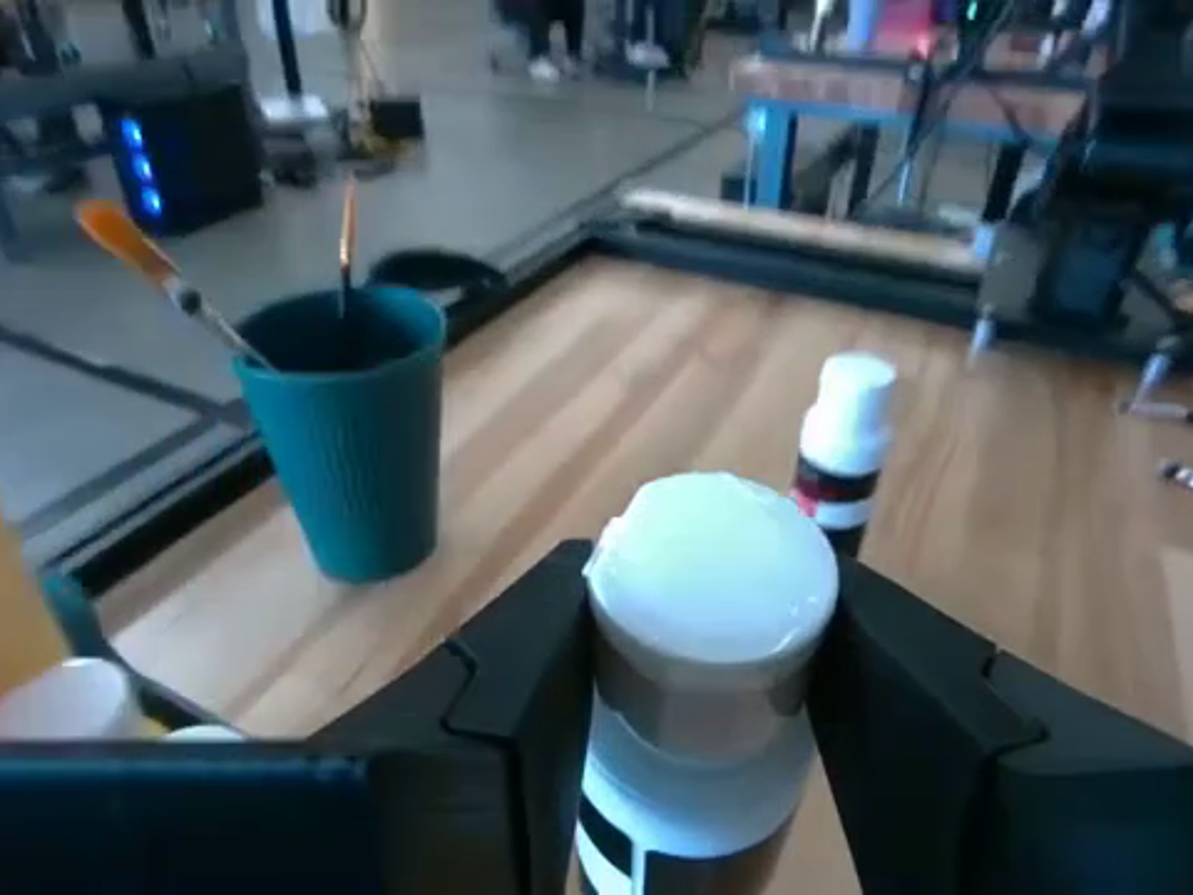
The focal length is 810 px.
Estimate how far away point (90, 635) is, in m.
0.232
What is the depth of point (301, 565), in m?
0.352
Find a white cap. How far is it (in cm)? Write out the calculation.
Pixel: (75, 704)
Edges: (1, 699), (135, 699)
Span in pixels = 135 - 1 = 134 px
Real span ~ 2.6 cm
Depth = focal length * real span / span in pixels = 810 * 2.6 / 134 = 15.7 cm
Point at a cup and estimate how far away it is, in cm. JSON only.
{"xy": [346, 406], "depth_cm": 28.2}
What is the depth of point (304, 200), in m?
3.525
